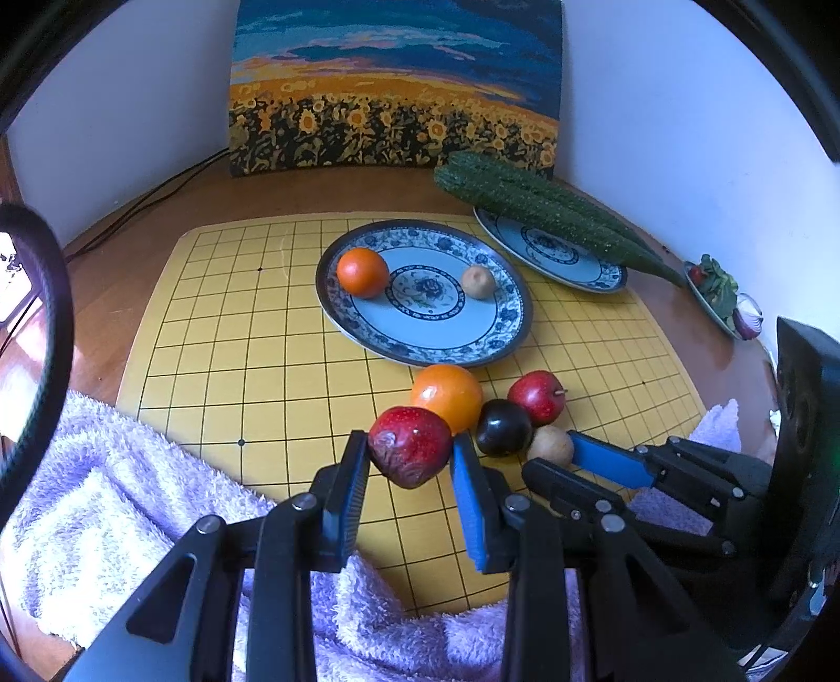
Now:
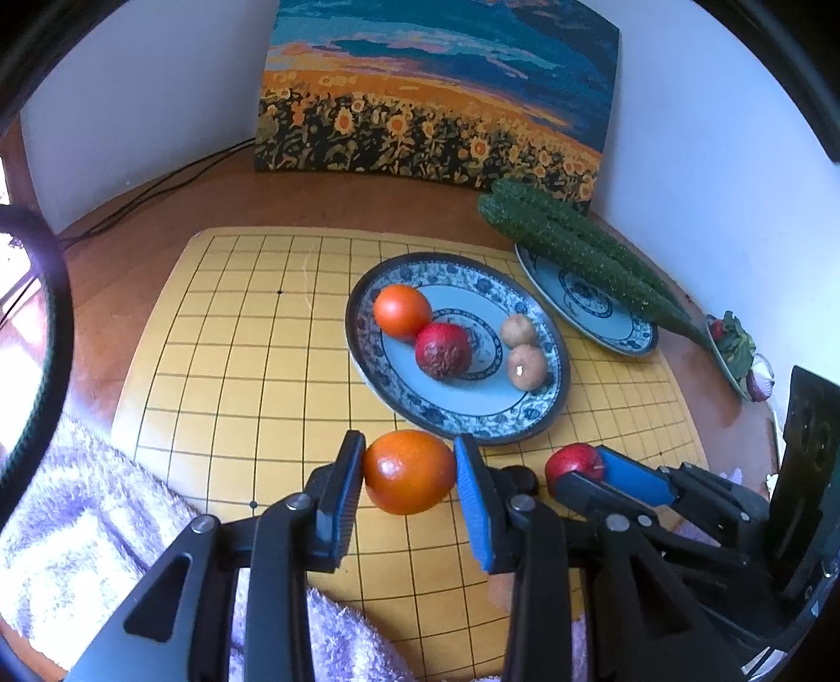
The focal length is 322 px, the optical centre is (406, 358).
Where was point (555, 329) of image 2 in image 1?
[517, 273]
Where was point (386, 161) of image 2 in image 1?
[351, 152]
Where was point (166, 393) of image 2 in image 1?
[164, 361]
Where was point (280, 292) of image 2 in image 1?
[260, 269]
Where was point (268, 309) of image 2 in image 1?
[251, 284]
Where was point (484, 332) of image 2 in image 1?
[446, 281]
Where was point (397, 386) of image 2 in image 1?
[365, 329]
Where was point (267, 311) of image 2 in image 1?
[250, 285]
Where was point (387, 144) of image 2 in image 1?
[350, 137]
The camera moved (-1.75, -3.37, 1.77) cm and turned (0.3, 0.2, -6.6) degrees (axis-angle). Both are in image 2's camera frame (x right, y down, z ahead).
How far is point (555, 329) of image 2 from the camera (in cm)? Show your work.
Same point in image 1: (517, 273)
Lens distortion: too large to triangulate
Depth by eye ≈ 21.4 cm
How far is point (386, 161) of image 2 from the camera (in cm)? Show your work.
Same point in image 1: (351, 152)
Lens distortion: too large to triangulate
Depth by eye ≈ 33.2 cm
